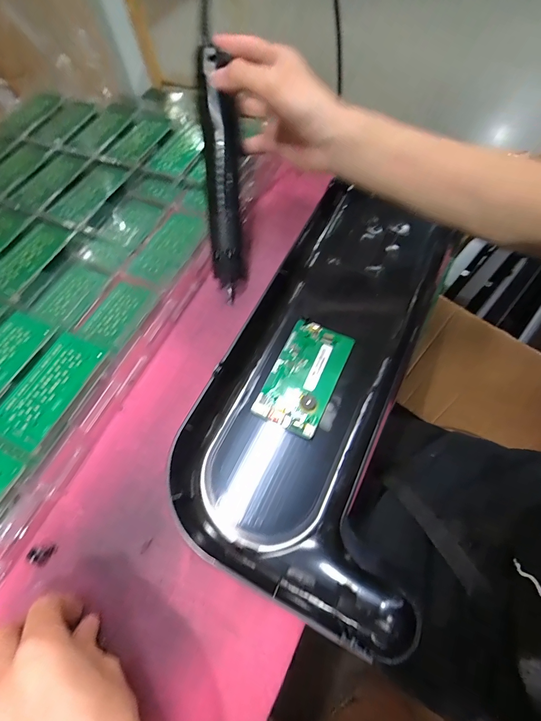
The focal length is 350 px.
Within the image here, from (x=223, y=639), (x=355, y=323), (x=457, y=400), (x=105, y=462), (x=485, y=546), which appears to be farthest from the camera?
(x=457, y=400)

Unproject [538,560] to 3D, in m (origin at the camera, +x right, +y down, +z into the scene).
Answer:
(0.276, 0.206, 0.360)

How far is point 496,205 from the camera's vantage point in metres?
0.300

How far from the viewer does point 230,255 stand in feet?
1.162

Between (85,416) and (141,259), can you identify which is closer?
(85,416)

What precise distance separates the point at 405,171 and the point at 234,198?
0.161 m

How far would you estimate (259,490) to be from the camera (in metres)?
0.301

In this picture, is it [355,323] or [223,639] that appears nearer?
[223,639]

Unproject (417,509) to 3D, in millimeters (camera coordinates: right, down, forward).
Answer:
(185, 187, 438)

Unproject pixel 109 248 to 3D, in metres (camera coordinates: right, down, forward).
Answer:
(-0.189, -0.131, 0.410)

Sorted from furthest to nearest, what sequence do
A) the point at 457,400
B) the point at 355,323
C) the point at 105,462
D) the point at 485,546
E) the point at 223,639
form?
the point at 457,400 > the point at 355,323 > the point at 485,546 > the point at 105,462 > the point at 223,639

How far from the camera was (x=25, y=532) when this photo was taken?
0.282 metres

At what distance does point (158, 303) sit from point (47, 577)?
256 millimetres

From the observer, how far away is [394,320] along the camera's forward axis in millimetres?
479

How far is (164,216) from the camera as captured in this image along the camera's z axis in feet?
1.444

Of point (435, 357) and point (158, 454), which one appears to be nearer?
point (158, 454)

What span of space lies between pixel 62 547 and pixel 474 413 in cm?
67.6

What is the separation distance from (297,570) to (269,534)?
33 mm

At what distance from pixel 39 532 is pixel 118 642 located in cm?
10.5

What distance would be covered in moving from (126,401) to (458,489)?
40.4 cm

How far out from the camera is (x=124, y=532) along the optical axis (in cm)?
29.2

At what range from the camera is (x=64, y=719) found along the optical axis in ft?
0.562

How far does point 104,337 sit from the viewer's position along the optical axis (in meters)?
0.357
